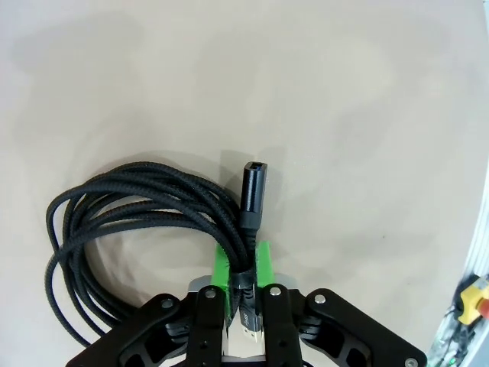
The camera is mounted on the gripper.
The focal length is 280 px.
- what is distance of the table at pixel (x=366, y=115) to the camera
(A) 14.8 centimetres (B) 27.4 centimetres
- (A)
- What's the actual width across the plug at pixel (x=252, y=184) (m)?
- 0.010 metres.
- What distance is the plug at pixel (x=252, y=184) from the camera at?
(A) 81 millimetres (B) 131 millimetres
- (B)
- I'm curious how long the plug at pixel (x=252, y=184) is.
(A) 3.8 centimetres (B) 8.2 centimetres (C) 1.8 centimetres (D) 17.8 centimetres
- (A)
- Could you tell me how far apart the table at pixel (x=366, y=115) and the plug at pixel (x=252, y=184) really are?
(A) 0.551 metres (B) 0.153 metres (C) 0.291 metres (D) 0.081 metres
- (D)
